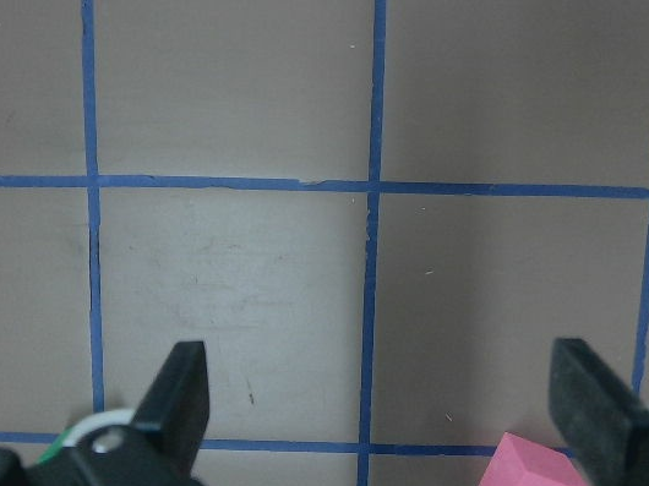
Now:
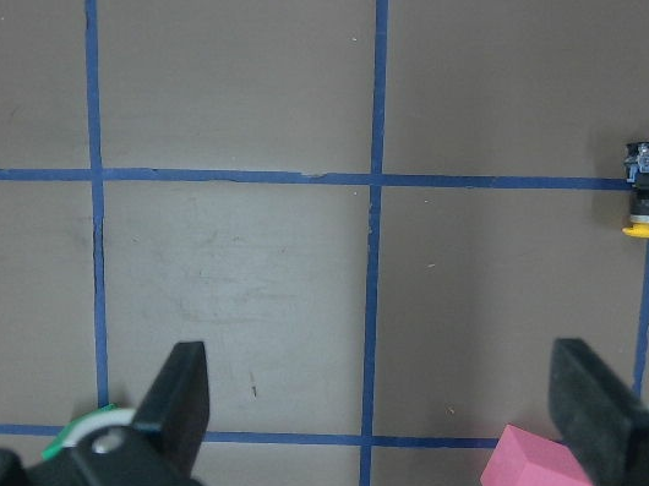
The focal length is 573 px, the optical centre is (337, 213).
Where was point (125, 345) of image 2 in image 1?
[121, 353]
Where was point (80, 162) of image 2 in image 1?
[76, 169]
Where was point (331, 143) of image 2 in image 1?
[329, 150]
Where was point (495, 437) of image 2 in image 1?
[493, 445]
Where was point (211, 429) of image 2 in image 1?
[208, 435]
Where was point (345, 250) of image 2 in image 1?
[343, 257]
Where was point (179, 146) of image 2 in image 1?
[176, 153]
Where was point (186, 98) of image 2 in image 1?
[183, 105]
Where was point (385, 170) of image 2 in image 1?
[383, 178]
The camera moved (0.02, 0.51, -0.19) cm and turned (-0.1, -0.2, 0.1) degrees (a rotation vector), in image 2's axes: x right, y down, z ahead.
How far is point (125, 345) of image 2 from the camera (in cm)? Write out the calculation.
In image 1: (121, 353)
Lens distortion: small
Without the rotation = (121, 353) rotated by (0.1, 0.2, -0.1) degrees = (124, 352)
Shift in y = 352 - 345 = 7 px, too small to triangulate
Depth by eye: about 50.4 cm
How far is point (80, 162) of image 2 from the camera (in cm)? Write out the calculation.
In image 1: (76, 169)
Lens distortion: small
Without the rotation = (76, 169) rotated by (0.1, 0.2, -0.1) degrees = (78, 169)
Shift in y = 169 - 162 = 7 px, too small to triangulate
Depth by eye: about 48.2 cm
